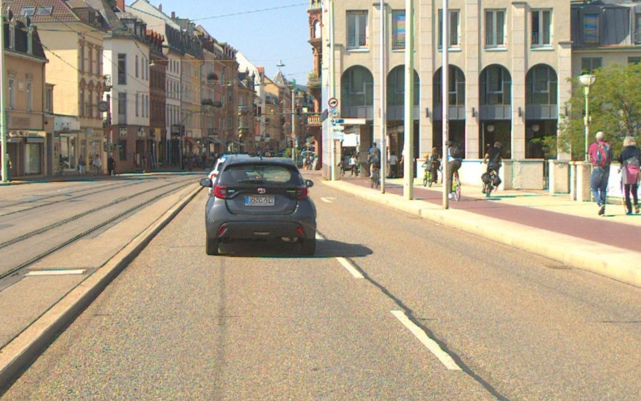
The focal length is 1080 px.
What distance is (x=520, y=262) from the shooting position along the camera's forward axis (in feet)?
53.0

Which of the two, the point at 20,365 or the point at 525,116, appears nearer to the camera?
the point at 20,365

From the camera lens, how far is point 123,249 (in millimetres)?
16548

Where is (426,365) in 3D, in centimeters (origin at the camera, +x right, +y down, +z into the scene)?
(78, 116, 810)

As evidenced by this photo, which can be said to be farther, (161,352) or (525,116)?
(525,116)

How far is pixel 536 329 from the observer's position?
31.9 feet

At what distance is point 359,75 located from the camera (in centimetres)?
6762

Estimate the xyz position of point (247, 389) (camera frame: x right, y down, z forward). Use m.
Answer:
(-0.49, 1.21, 7.29)

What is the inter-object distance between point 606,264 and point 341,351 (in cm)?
711

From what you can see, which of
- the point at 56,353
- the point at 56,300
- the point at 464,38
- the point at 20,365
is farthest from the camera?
the point at 464,38

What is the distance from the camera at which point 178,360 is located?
8.03 m

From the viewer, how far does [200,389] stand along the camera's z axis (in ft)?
23.4

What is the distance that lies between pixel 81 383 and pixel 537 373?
3.23m

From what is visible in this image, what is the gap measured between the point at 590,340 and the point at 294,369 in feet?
9.65

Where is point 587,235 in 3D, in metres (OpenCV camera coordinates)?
(4.58, 0.56, 18.83)

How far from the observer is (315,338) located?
9106 millimetres

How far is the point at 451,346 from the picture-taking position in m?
8.79

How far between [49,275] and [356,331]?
5.00 m

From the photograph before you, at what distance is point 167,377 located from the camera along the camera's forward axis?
24.5 ft

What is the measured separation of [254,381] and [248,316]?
115 inches

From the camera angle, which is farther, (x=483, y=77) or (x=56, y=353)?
(x=483, y=77)

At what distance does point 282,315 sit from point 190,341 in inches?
71.5

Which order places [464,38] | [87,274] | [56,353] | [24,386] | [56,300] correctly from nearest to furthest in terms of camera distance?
[24,386] < [56,353] < [56,300] < [87,274] < [464,38]
